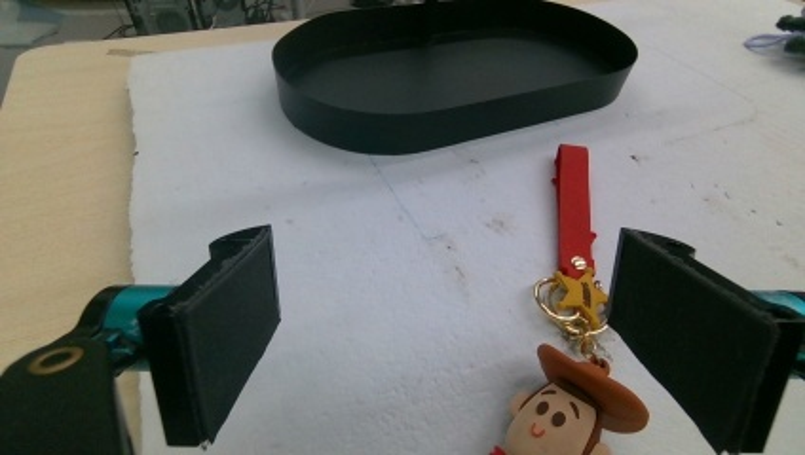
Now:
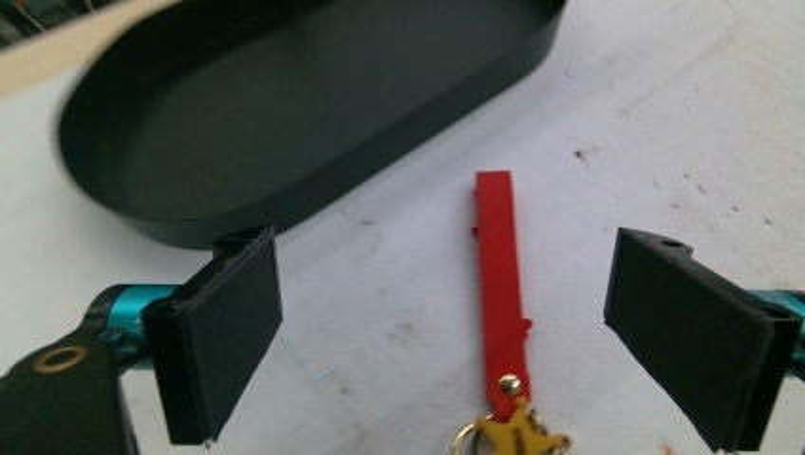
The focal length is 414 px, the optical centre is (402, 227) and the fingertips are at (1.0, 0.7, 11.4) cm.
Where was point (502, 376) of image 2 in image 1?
[573, 256]
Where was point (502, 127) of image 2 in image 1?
[576, 132]
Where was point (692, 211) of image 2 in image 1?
[720, 205]
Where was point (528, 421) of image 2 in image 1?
[593, 284]
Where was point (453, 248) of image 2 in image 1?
[537, 187]
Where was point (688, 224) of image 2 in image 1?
[716, 212]
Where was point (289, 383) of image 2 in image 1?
[408, 235]
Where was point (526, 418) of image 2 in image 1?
[592, 280]
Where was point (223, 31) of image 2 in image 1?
[375, 40]
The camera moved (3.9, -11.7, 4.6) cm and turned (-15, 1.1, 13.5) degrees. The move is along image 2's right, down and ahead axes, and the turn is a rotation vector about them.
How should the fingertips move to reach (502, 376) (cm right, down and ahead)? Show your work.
Match in image 1: (573, 256)
Lens distortion: small
With the camera's turn undone = (573, 256) rotated by (15, -1.1, -13.5) degrees = (558, 107)
Disparity in y = 107 − 376 = -269 px
Pixels from centre = 107 − 227 = -120 px
Depth = (focal length × move down − pixels from centre × move ahead) / disparity = (414 × (-11.7) − (-120) × 4.6) / (-269) = (-4843.8 − (-552)) / (-269) = -4291.8 / (-269) = 16.0 cm
Right of the camera = (x − centre x) × depth / focal length = (502 − 402) × 16.0 / 414 = 3.9 cm
Down from the camera = (y − centre y) × depth / focal length = (376 − 227) × 16.0 / 414 = 5.8 cm
From the fingertips = (right, down, depth) − fingertips = (3.9, 5.8, 16.0) − (1.0, 0.7, 11.4) = (2.9, 5.1, 4.6) cm
Between the fingers? no
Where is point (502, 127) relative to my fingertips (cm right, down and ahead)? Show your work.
Match in image 1: (576, 132)
Lens distortion: small
With the camera's turn undone = (576, 132) rotated by (15, -1.1, -13.5) degrees = (543, -34)
Disparity in y = -34 − 127 = -161 px
Pixels from centre = -34 − 227 = -261 px
Depth = (focal length × move down − pixels from centre × move ahead) / disparity = (414 × (-11.7) − (-261) × 4.6) / (-161) = (-4843.8 − (-1200.6)) / (-161) = -3643.2 / (-161) = 22.6 cm
Right of the camera = (x − centre x) × depth / focal length = (502 − 402) × 22.6 / 414 = 5.5 cm
Down from the camera = (y − centre y) × depth / focal length = (127 − 227) × 22.6 / 414 = -5.5 cm
From the fingertips = (right, down, depth) − fingertips = (5.5, -5.5, 22.6) − (1.0, 0.7, 11.4) = (4.5, -6.2, 11.2) cm
Between the fingers? no
